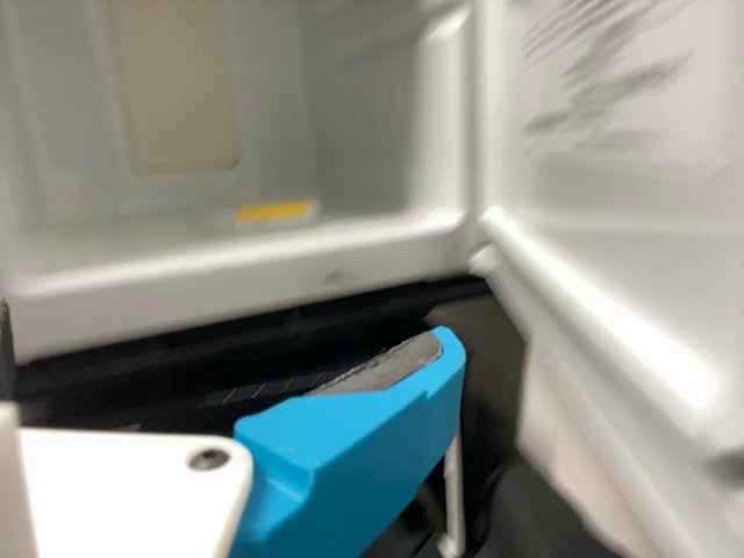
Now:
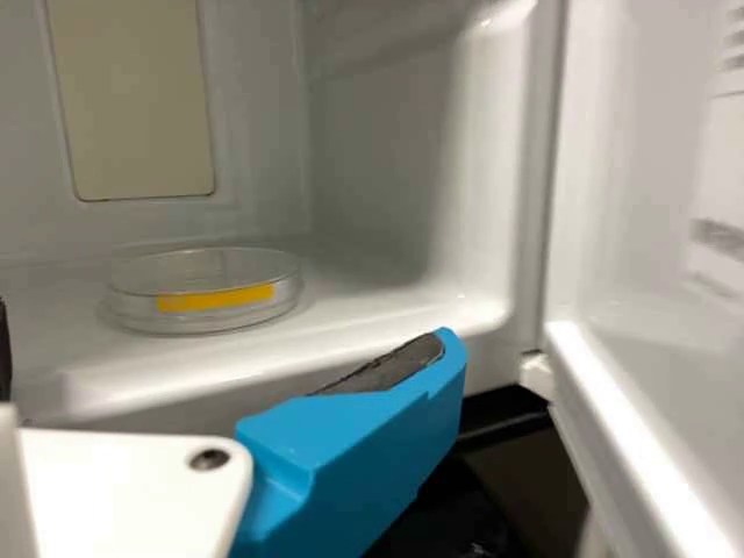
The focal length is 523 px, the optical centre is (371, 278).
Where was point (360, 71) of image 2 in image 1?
[350, 64]
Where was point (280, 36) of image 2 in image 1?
[283, 39]
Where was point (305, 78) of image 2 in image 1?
[303, 71]
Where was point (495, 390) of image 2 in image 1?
[454, 269]
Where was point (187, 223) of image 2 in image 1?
[217, 188]
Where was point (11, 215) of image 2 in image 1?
[83, 183]
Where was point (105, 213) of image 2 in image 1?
[154, 181]
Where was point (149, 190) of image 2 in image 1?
[187, 162]
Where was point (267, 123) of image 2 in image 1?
[276, 108]
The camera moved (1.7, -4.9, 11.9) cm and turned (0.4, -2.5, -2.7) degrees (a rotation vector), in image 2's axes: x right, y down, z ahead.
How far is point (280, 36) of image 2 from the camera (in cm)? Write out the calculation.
In image 1: (283, 39)
Lens distortion: small
Corrected for the turn = (283, 39) rotated by (-0.4, 2.5, 2.7) degrees = (318, 41)
Parallax in x = 318 - 280 = 38 px
Pixels from centre = 318 - 371 = -53 px
Depth = (focal length * move right - pixels from centre * move ahead) / parallax = (523 * 1.7 - (-53) * 11.9) / 38 = (889.1 - (-630.7)) / 38 = 1519.8 / 38 = 40.0 cm
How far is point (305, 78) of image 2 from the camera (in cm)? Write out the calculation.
In image 1: (303, 71)
Lens distortion: small
Corrected for the turn = (303, 71) rotated by (-0.4, 2.5, 2.7) degrees = (336, 74)
Parallax in x = 336 - 305 = 31 px
Pixels from centre = 336 - 371 = -35 px
Depth = (focal length * move right - pixels from centre * move ahead) / parallax = (523 * 1.7 - (-35) * 11.9) / 31 = (889.1 - (-416.5)) / 31 = 1305.6 / 31 = 42.1 cm
